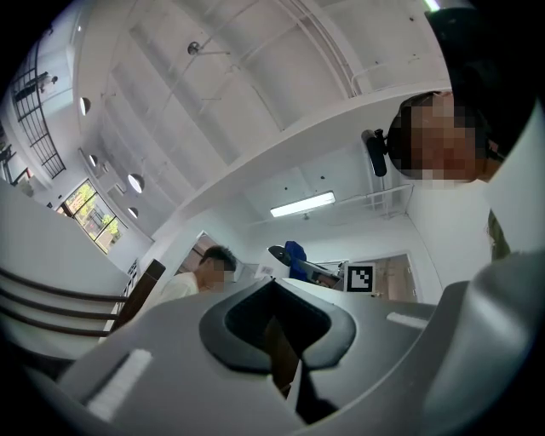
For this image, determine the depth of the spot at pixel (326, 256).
236 centimeters

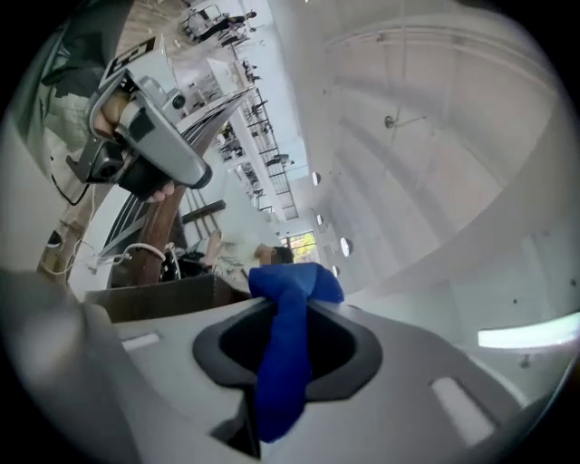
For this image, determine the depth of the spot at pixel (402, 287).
107 centimeters

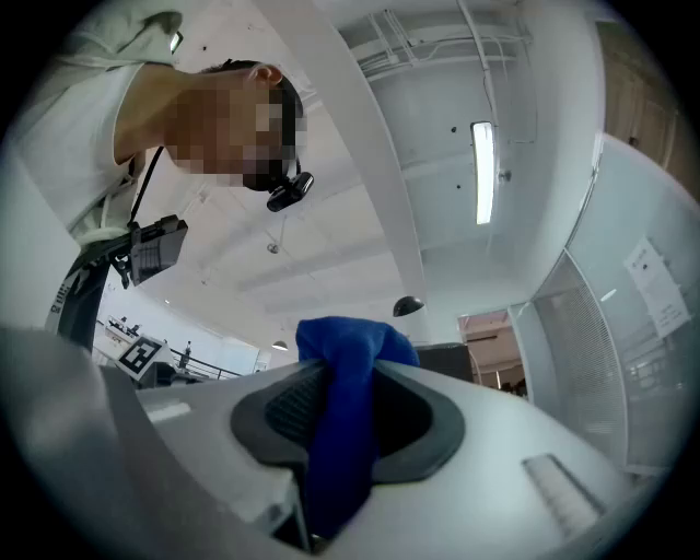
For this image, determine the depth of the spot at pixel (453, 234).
284 centimeters

